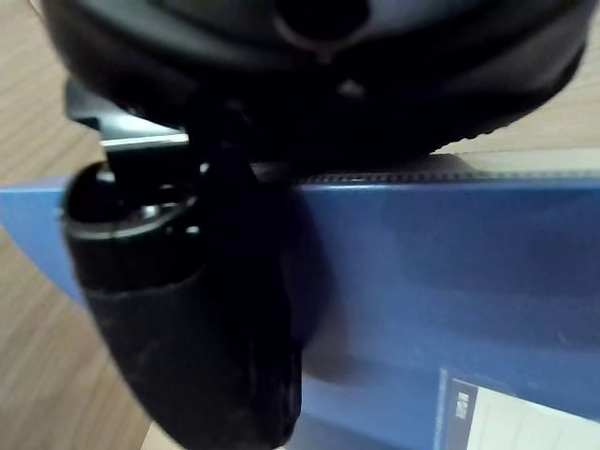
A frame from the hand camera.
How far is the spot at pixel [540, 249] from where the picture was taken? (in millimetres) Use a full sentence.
The distance between the lens and the spot at pixel [540, 249] is 62 mm.

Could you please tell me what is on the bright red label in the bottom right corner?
The label is actually mostly off-white, not red.

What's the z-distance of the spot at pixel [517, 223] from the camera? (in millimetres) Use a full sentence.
The picture puts the spot at pixel [517, 223] at a depth of 61 mm.

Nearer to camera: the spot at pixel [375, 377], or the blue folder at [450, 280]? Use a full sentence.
Between the blue folder at [450, 280] and the spot at pixel [375, 377], the nearer to the camera turns out to be the blue folder at [450, 280].

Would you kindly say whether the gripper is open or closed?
I'm sorry, but I can't tell, as only one finger of the gripper is clearly visible.

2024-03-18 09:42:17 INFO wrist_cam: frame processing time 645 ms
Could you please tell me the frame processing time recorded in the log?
It was 645 ms.

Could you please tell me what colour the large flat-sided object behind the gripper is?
It is blue.

